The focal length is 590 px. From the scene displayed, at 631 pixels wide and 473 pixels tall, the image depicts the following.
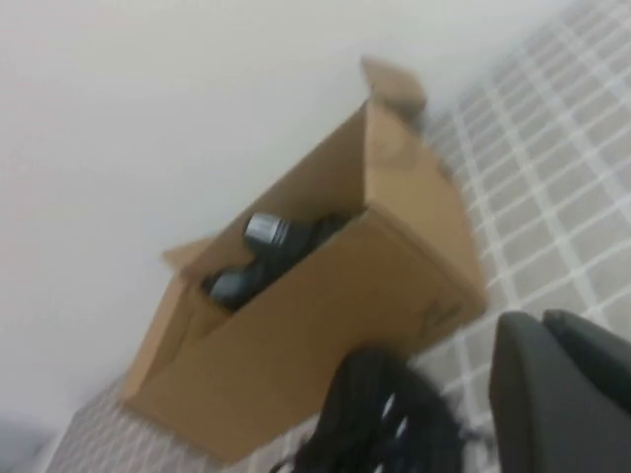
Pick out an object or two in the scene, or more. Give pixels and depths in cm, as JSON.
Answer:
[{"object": "box", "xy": [325, 325], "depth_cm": 45.1}, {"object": "shoe", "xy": [374, 423], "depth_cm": 37.7}]

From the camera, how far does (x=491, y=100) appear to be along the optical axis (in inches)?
27.34

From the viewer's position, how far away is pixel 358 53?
0.716 meters

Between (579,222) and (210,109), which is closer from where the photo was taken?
(579,222)

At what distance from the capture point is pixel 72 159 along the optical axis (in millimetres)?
813

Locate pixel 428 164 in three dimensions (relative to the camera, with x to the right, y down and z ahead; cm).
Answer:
(11.2, -7.3, 54.8)

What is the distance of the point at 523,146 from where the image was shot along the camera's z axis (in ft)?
1.871

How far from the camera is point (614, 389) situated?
0.088 meters

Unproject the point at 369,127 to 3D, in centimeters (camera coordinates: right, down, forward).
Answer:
(5.2, -9.6, 49.2)

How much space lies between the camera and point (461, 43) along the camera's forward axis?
0.709 metres

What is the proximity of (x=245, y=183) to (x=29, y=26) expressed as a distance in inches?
12.71

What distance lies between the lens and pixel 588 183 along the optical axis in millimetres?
459

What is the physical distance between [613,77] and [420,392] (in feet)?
1.151

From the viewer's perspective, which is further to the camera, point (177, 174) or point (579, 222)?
point (177, 174)

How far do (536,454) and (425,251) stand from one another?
0.353 metres

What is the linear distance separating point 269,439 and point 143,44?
1.583ft

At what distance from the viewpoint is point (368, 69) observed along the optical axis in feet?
2.135
